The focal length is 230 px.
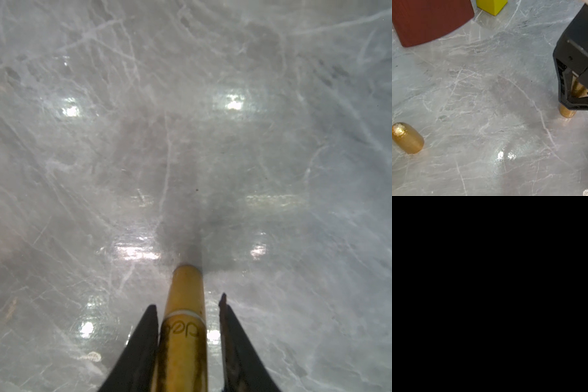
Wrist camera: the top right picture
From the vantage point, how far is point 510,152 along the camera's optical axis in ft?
0.730

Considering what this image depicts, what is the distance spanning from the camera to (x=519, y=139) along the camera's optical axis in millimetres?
227

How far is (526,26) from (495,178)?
0.175m

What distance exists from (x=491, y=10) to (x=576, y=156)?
192 mm

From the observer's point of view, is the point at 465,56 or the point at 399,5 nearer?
the point at 399,5

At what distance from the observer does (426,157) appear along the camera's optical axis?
227mm

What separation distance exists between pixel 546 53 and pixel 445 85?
119mm

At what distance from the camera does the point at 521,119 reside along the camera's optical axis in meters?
0.237

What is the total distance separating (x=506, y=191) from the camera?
20.7 centimetres

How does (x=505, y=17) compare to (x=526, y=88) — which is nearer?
(x=526, y=88)

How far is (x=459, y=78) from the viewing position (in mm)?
263

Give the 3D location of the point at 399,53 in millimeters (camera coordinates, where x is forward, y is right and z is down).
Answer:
(283, -99, -47)

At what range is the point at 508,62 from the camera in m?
0.268

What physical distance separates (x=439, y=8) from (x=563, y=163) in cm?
20.0

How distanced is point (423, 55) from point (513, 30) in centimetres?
10.9

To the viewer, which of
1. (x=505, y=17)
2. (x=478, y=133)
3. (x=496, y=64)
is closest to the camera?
(x=478, y=133)

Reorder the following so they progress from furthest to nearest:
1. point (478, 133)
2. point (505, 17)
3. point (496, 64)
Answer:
point (505, 17) > point (496, 64) > point (478, 133)

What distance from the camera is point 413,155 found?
0.751 ft

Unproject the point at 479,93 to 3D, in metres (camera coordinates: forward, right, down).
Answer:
(0.253, -0.009, -0.004)

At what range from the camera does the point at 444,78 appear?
0.264 meters

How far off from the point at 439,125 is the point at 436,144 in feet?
0.058

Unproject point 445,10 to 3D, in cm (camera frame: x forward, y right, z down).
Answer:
(26.9, -4.7, -8.9)

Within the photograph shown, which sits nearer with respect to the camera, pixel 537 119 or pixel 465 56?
pixel 537 119
